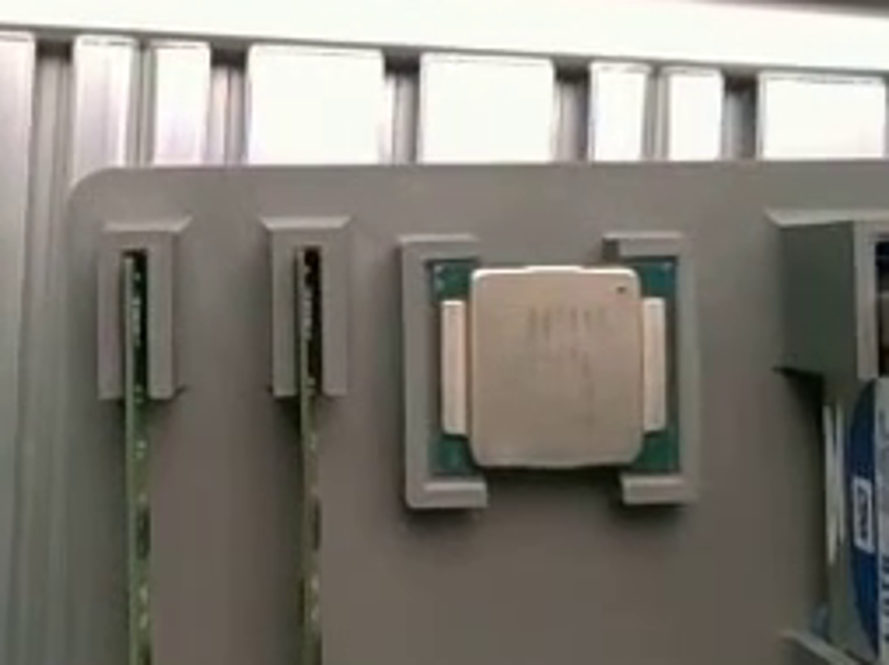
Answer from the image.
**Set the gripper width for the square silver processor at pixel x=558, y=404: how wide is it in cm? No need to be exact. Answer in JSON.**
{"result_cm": 4}

